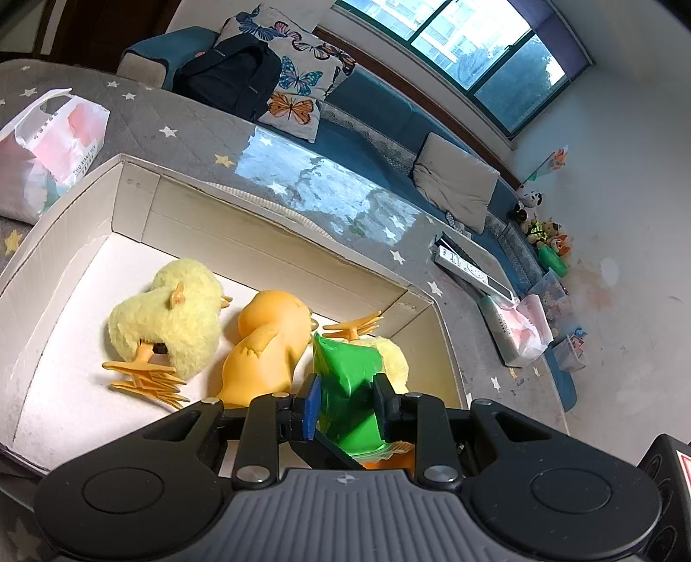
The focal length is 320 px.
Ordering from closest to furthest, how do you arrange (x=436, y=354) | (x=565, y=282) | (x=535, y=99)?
1. (x=436, y=354)
2. (x=565, y=282)
3. (x=535, y=99)

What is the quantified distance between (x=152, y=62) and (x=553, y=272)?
2.293m

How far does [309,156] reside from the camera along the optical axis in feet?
1.495

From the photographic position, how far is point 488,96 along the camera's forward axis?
7.255 feet

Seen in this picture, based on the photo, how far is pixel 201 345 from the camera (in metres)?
0.154

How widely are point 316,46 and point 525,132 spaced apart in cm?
224.4

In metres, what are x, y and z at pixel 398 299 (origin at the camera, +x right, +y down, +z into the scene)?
(0.044, -0.004, 0.274)

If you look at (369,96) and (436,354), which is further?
(369,96)

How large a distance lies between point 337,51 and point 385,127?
56.1 cm

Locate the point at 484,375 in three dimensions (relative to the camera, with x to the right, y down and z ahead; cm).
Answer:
(18.4, 9.4, 39.7)

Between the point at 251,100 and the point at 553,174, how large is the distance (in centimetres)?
231.6

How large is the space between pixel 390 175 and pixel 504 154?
5.587 ft

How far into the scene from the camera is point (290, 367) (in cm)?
18.2

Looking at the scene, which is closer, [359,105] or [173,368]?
[173,368]

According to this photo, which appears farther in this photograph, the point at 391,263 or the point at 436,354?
the point at 391,263

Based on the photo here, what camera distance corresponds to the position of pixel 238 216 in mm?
205

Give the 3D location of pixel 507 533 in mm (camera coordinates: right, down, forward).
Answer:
(27, 39, 40)

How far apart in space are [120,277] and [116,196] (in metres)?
0.058

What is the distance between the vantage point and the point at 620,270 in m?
1.528

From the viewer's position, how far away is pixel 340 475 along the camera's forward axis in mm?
60

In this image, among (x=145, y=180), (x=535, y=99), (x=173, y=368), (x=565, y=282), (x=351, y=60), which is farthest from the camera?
(x=535, y=99)

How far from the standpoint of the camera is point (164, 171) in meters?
0.172

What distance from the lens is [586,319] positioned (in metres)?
1.689
